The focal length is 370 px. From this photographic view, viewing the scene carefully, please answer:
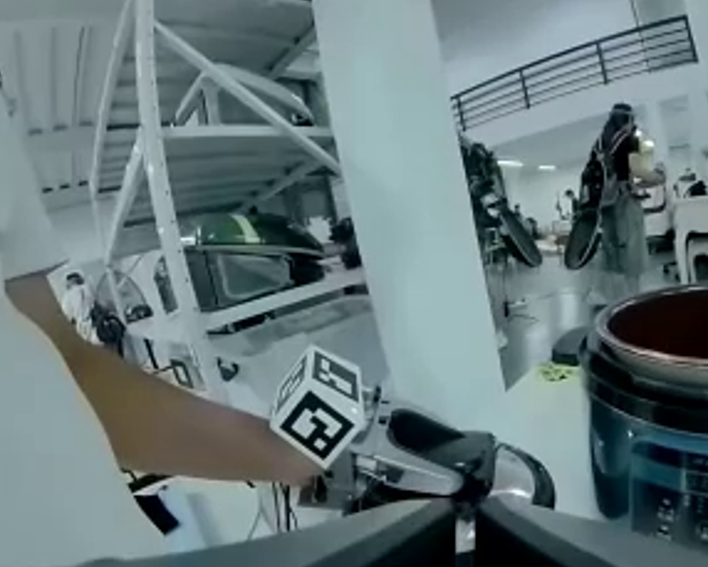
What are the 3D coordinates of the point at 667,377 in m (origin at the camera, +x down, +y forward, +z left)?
(0.054, 0.166, -0.183)

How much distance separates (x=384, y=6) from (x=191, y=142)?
23.27 inches

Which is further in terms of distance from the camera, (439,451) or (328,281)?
(328,281)

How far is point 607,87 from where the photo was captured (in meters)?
4.893

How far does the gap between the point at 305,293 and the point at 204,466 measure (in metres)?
0.641

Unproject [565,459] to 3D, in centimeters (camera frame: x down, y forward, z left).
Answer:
(22.8, 39.3, -26.1)

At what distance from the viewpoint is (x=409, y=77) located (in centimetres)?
92.4

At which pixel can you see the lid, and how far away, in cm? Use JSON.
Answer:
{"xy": [513, 474], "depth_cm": 34.0}

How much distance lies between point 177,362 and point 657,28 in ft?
24.694

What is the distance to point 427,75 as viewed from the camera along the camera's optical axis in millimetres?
948

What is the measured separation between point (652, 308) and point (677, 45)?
7043mm

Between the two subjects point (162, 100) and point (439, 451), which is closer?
point (439, 451)

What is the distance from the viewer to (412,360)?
0.968 meters

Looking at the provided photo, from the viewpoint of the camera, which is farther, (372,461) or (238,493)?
(238,493)

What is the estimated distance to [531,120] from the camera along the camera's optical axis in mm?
6006

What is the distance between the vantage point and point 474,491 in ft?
1.054

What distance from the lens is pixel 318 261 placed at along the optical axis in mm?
1120

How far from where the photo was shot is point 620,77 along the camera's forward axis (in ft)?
15.527
